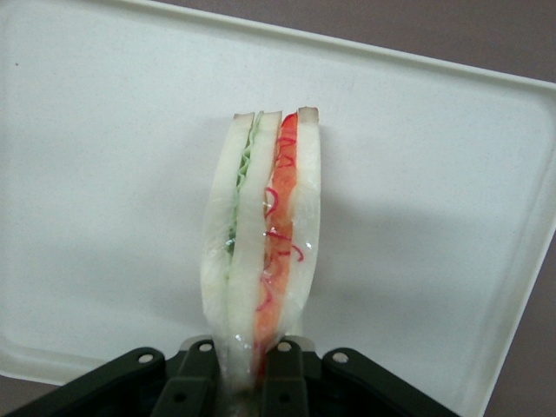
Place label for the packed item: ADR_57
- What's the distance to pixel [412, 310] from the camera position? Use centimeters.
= 24.1
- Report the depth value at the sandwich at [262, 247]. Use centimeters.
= 12.9
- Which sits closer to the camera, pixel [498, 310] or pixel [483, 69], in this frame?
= pixel [483, 69]
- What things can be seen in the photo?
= wrapped sandwich, white tray, black gripper, brownish-grey surface
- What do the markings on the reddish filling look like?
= There are thin, curly pinkish-red strands or lines across it.
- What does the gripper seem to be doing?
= It seems to be picking up or putting down the wrapped food.
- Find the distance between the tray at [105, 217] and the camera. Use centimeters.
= 22.9
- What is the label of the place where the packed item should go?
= ADR_57
